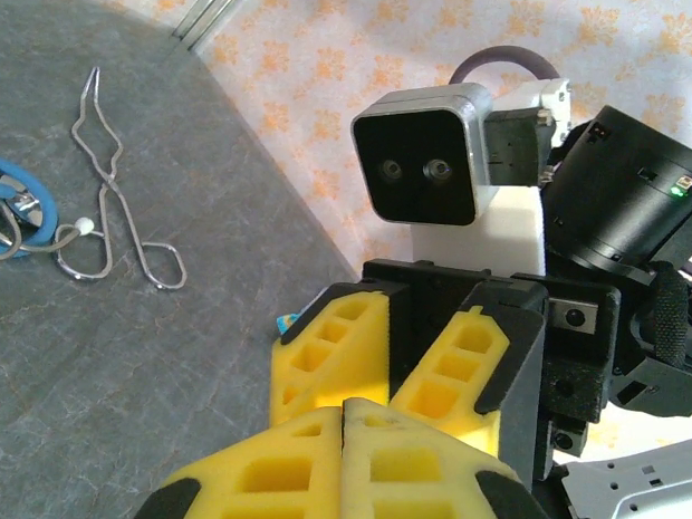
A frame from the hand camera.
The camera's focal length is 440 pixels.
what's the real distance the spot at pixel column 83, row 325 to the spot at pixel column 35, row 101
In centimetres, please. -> 21.4 cm
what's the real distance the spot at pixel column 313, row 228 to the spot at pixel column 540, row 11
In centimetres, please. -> 43.1 cm
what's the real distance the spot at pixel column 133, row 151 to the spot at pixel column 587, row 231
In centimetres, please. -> 40.7 cm
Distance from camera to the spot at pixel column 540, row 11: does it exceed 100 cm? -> nope
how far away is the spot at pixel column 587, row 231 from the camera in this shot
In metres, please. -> 0.187 m
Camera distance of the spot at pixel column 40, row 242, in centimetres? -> 27.8 cm
